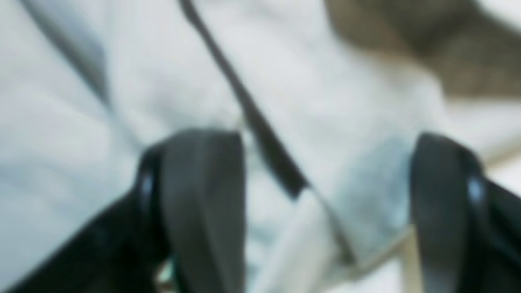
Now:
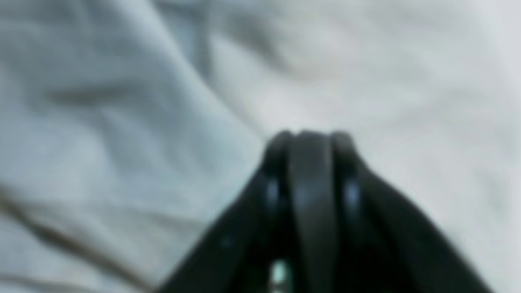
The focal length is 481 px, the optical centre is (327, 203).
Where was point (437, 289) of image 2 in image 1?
on the gripper
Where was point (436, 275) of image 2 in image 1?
on the gripper
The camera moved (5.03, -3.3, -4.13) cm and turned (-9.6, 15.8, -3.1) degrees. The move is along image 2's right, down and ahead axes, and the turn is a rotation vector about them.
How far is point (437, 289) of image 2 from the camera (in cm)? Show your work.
Match in image 1: it moves with the camera, so can't triangulate
Depth: about 7.1 cm
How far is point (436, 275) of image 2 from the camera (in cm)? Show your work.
Match in image 1: it moves with the camera, so can't triangulate
Depth: about 7.5 cm
